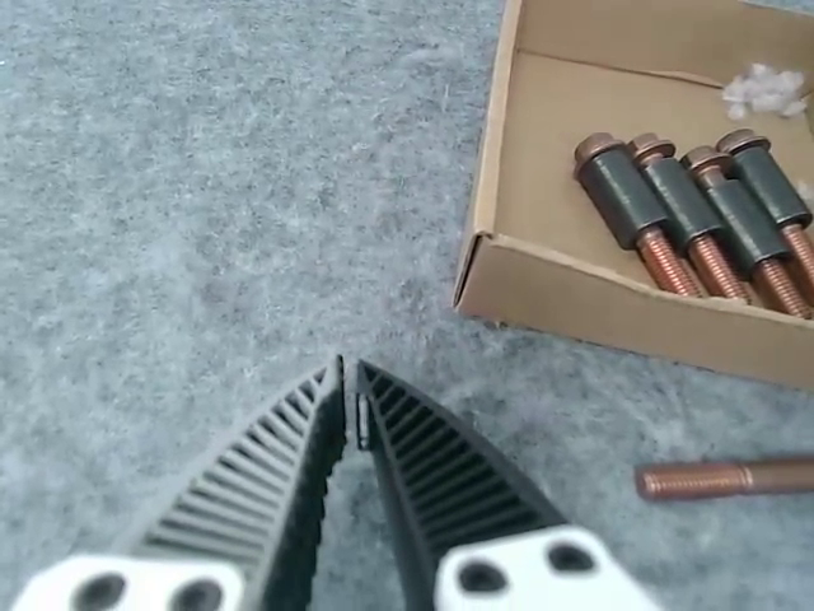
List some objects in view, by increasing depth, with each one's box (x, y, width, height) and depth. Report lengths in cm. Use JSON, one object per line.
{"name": "cardboard box", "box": [454, 0, 360, 390], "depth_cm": 15.6}
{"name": "copper bolt", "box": [636, 457, 178, 43], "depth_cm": 16.6}
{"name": "copper threaded rod", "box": [753, 260, 58, 60], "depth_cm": 19.9}
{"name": "copper bolt", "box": [684, 146, 127, 172], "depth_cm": 19.9}
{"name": "copper threaded rod", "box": [687, 234, 63, 70], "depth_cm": 20.0}
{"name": "copper threaded rod", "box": [637, 228, 65, 70], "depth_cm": 20.1}
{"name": "copper bolt", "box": [574, 132, 128, 166], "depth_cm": 20.2}
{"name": "copper bolt", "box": [630, 132, 120, 172], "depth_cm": 20.3}
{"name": "copper threaded rod", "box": [781, 223, 33, 81], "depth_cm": 20.8}
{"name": "copper bolt", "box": [716, 129, 98, 175], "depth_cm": 20.9}

